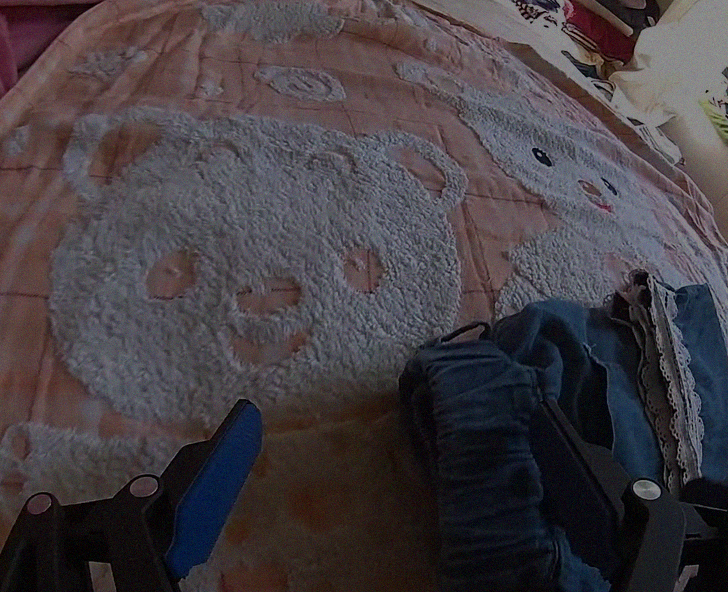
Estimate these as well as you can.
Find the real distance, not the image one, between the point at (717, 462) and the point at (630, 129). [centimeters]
60.1

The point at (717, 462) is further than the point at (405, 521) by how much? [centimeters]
7.4

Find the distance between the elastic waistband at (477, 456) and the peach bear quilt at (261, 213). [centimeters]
15.1

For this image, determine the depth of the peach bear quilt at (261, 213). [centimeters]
19.7

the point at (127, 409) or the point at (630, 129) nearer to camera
point at (127, 409)

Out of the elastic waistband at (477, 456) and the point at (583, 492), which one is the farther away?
elastic waistband at (477, 456)

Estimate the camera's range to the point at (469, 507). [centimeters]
10.7

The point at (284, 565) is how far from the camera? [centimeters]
11.5

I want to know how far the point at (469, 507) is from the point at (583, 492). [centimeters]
4.4

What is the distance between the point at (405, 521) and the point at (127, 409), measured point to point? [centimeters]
11.4

